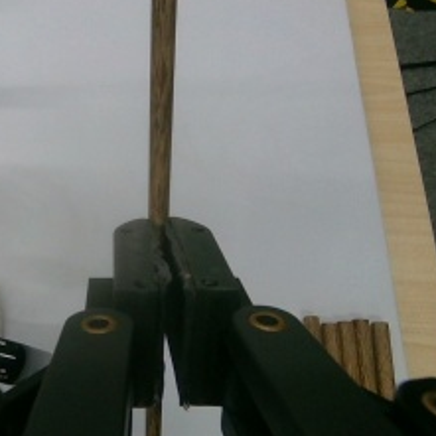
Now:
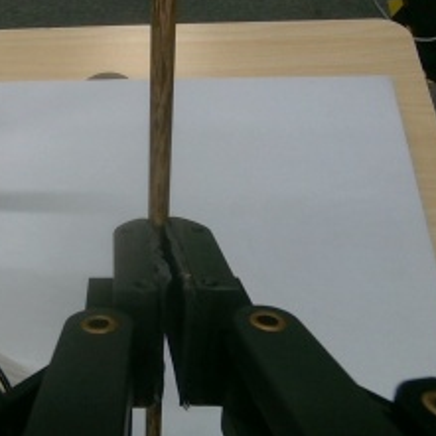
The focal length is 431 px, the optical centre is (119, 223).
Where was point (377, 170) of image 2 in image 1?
[319, 54]
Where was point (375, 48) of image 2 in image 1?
out of view
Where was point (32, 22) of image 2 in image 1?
out of view
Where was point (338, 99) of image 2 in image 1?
out of view
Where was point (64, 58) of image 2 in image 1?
out of view
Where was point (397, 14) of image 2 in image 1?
out of view
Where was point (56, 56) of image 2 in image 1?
out of view
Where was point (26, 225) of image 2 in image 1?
out of view
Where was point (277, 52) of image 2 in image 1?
out of view
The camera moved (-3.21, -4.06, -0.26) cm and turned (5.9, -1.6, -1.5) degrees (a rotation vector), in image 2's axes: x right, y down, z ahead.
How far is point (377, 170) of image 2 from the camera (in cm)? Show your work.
Match in image 1: (319, 54)
Lens distortion: small
Without the rotation = (319, 54) rotated by (-5.9, 1.6, 1.5) degrees = (331, 107)
Shift in y = 107 - 170 = -63 px
Pixels from centre = 107 - 223 = -116 px
Depth = (focal length · move down - pixels from centre · move ahead) / shift = (431 · (-4.06) - (-116) · (-0.26)) / (-63) = (-1749.86 - 30.16) / (-63) = -1780.02 / (-63) = 28.3 cm
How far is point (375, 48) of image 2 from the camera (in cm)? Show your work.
Match in image 1: out of view, so can't triangulate
Depth ≈ 35.0 cm
